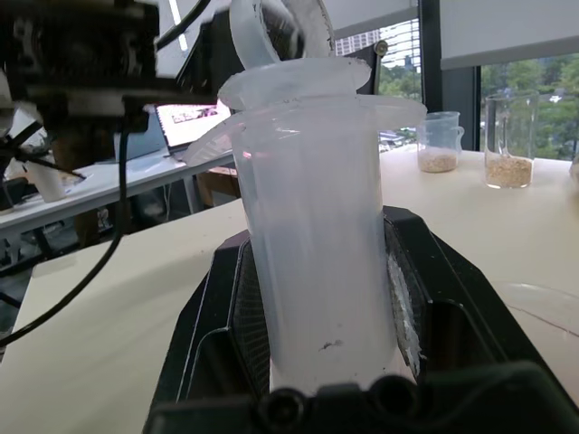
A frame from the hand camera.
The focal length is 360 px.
the syringe at x=317, y=261 or pixel x=555, y=187 nearer to camera
Answer in a sentence.
The syringe at x=317, y=261 is closest.
does pixel x=370, y=126 exceed 6 in in distance from the camera
Nope.
Which is the more distant of pixel x=307, y=354 and pixel x=518, y=149? Answer in a sentence.
I'd go with pixel x=518, y=149.
Measure pixel x=370, y=126 to pixel x=518, y=149, straight line. Tell me briefly.
approx 20 in
In this picture, how far from the camera is pixel x=337, y=111? Tell me briefly.
3 in from the camera.
So how far is pixel x=337, y=111 from pixel x=360, y=341? Answer in a sentence.
It comes to 2 in.
Quick one: depth of pixel x=303, y=375? Answer in a sentence.
Its depth is about 3 in.
